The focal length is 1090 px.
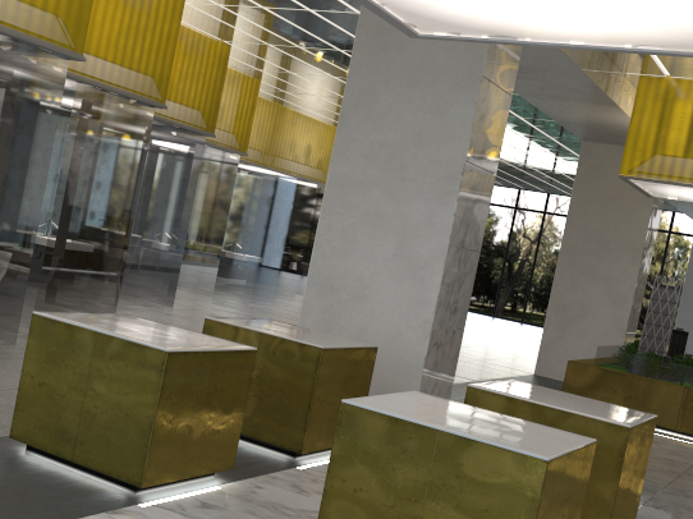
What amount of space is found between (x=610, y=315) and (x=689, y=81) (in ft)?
24.2

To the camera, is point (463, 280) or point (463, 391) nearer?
point (463, 280)

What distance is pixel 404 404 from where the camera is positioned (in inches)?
318

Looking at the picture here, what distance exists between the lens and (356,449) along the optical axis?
24.8 feet

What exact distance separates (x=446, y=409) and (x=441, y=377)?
620 centimetres

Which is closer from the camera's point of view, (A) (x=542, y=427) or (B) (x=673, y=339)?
(A) (x=542, y=427)

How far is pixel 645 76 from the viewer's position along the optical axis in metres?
20.9

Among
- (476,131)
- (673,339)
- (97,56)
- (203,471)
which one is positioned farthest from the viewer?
(673,339)

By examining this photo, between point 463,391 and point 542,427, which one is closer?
point 542,427

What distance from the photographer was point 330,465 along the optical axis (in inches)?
299

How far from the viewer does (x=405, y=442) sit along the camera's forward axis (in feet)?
24.4

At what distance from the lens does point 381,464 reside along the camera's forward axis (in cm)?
749

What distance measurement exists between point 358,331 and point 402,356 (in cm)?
59

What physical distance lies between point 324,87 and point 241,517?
70.6 feet

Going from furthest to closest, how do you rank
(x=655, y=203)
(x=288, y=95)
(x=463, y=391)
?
(x=288, y=95), (x=655, y=203), (x=463, y=391)

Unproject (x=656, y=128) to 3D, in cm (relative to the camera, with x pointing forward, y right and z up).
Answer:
(2081, 498, 224)

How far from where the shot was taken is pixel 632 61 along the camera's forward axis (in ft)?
65.0

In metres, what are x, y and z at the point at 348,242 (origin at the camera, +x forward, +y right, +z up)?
(14.13, 0.00, 0.21)

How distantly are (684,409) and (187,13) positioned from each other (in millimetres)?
10929

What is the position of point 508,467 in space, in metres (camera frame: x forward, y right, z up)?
(7.23, 0.91, -1.25)

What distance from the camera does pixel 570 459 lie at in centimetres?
781

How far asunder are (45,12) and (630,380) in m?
12.6

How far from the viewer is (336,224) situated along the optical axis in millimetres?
14196
